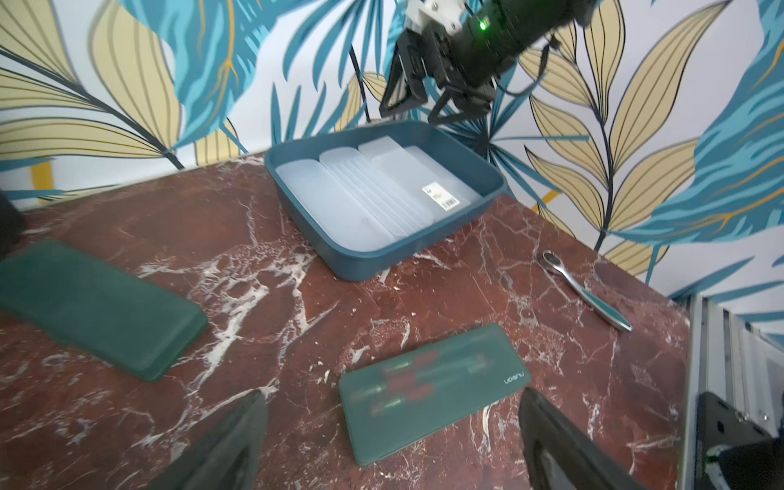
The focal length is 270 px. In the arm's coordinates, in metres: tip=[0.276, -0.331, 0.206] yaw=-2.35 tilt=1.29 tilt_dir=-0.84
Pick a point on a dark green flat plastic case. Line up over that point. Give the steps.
Dark green flat plastic case: at (433, 390)
Spot straight below the gripper: (342, 487)
Offset right in the image ≈ 0.077 m
Offset up in the image ≈ 0.068 m
Image right, in the arm's axes = (cos(yaw), sin(yaw)) = (cos(-2.35), sin(-2.35)) = (-0.703, -0.711)
Image up, in the arm's axes = (-sin(yaw), cos(yaw)) = (0.711, -0.703)
Move = offset right · image right + offset up · image up = 0.077 · (-0.703, -0.711) + 0.068 · (0.711, -0.703) = (-0.006, -0.103) m
Target = tip + move = (0.276, -0.331) + (-0.006, -0.103) = (0.270, -0.434) m
Length of the move = √((-0.006)² + (-0.103)²) = 0.103 m
Lined up already (within 0.02 m)? 0.103 ≥ 0.02, so no
